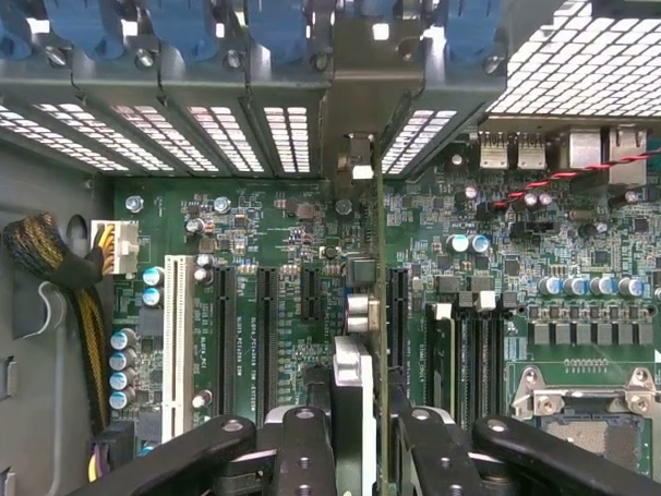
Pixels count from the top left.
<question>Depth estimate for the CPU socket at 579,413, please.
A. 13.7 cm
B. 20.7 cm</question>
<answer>B</answer>
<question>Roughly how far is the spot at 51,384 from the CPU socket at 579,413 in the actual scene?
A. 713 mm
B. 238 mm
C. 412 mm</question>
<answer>B</answer>
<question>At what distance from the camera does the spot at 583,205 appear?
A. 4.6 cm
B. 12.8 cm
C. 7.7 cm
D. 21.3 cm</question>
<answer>D</answer>
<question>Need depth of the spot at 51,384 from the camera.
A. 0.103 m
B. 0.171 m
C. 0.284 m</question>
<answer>B</answer>
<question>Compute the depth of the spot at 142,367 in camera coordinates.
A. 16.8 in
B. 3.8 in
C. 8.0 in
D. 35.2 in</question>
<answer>C</answer>
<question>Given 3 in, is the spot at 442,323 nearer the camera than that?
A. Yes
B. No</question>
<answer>B</answer>
